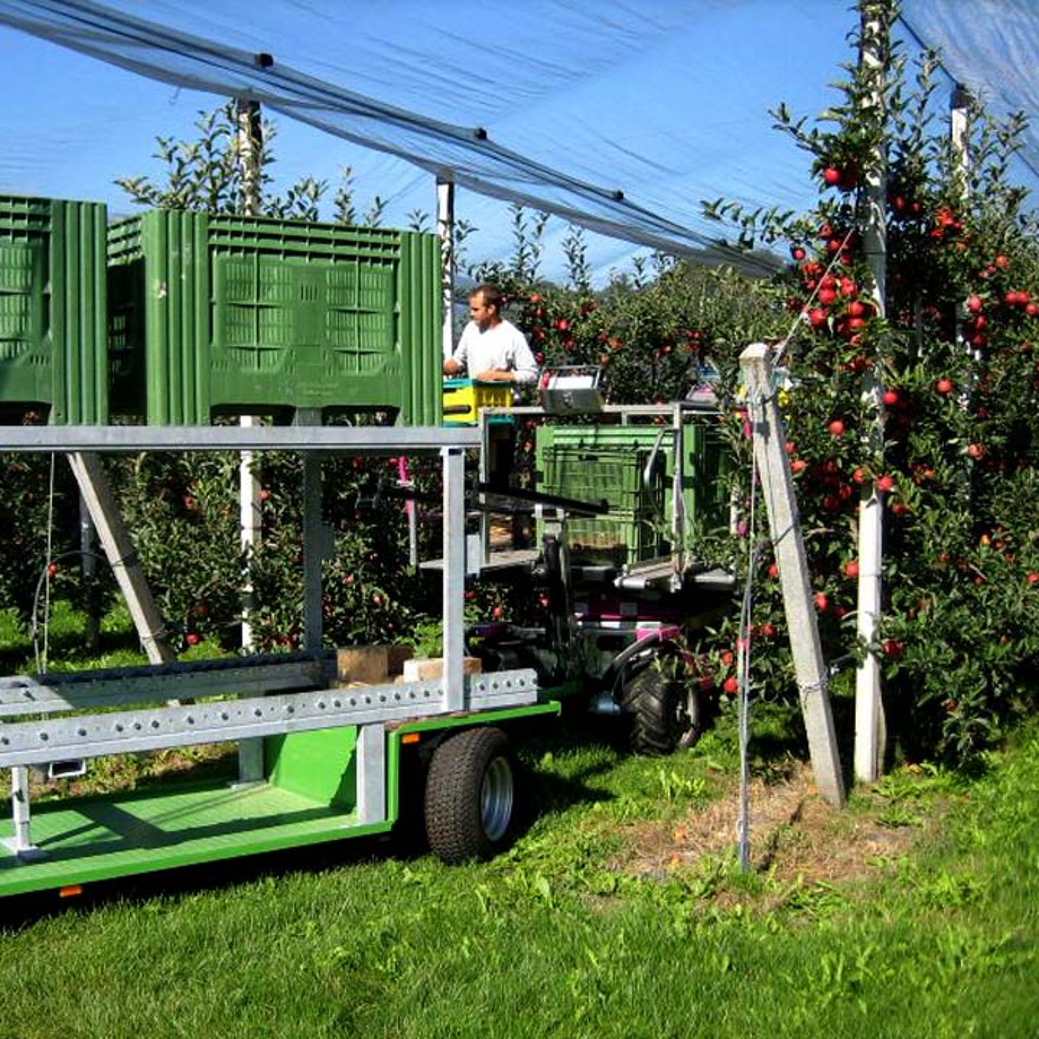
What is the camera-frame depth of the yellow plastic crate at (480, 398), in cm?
855.5
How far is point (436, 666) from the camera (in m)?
6.332
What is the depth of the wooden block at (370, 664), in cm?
661.3
